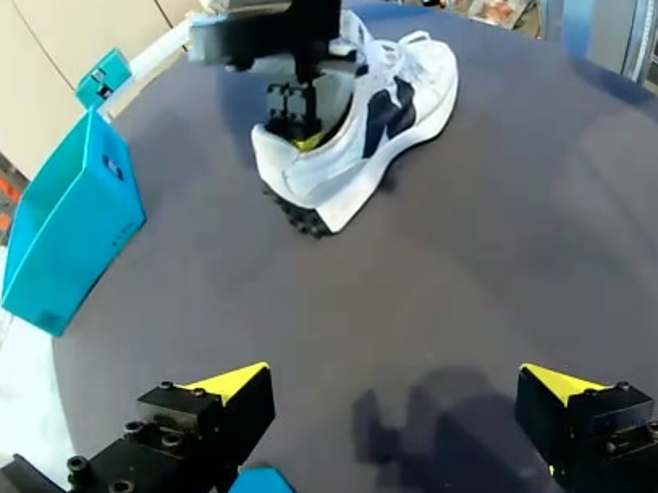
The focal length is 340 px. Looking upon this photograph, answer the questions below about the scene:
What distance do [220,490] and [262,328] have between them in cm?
25.5

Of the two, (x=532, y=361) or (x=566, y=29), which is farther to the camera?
(x=566, y=29)

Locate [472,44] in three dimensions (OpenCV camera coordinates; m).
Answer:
(0.209, -0.317, 0.429)

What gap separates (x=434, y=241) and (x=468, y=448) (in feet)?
0.60

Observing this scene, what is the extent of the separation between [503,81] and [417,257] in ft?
0.92

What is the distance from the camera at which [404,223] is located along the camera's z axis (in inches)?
12.65

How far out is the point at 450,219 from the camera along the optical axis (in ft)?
1.00

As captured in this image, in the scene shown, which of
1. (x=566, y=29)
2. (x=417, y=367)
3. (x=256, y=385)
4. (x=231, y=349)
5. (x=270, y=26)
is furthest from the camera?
(x=566, y=29)

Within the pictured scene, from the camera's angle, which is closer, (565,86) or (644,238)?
(644,238)

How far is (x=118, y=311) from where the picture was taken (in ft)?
1.40

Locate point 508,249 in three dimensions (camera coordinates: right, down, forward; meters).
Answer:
(0.155, 0.003, 0.269)

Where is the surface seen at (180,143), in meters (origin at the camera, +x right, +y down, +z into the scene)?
(-0.284, -0.186, 0.575)

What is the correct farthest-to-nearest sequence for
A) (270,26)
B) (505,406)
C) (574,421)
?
(505,406), (270,26), (574,421)

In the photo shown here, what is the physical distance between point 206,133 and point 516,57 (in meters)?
0.52

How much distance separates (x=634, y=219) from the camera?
228mm

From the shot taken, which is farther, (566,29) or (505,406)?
(566,29)

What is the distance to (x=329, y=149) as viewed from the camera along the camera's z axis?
28.8 cm

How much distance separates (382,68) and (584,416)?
12.95 inches

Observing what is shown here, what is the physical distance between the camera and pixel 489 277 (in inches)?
10.43

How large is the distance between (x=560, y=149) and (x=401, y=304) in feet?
0.78

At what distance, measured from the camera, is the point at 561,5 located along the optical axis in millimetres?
500

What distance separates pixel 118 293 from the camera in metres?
0.44

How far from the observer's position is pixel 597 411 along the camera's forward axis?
5.2cm
